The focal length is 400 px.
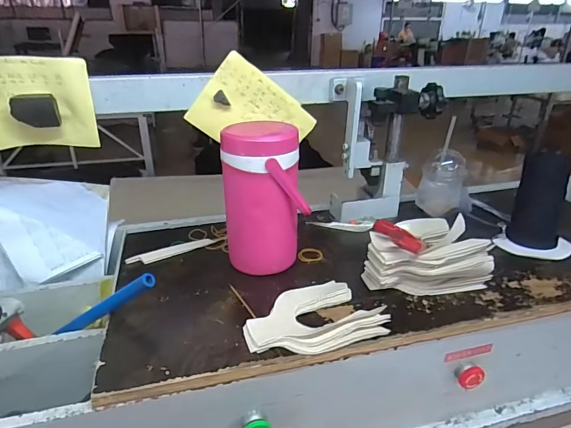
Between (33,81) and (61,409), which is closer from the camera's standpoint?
(61,409)

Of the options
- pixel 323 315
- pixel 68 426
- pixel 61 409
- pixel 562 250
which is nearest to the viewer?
pixel 61 409

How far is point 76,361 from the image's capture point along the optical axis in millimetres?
589

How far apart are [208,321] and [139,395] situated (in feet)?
0.435

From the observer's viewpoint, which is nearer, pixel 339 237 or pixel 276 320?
pixel 276 320

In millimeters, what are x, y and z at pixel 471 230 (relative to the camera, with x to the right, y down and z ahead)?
(368, 33, 791)

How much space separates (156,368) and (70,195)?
0.461 m

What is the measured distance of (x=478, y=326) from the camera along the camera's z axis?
1.833ft

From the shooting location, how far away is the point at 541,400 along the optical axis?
2.275 ft

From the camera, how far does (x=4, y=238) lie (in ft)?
2.439

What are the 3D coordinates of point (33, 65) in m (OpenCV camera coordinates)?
(-0.405, -0.238, 0.640)

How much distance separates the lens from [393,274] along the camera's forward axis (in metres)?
0.609

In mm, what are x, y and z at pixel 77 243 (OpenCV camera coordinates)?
(-410, 59, 785)

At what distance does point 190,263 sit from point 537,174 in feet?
2.125

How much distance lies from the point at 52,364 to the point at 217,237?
337mm

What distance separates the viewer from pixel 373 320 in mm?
538

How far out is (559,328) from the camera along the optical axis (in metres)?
0.629

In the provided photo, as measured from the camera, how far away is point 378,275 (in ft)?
1.991

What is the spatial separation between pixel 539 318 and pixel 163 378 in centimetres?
52.9

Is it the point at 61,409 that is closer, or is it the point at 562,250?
the point at 61,409

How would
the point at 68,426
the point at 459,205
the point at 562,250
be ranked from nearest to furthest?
the point at 68,426, the point at 562,250, the point at 459,205

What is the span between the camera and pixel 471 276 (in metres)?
0.630

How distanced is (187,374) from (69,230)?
46.2 centimetres
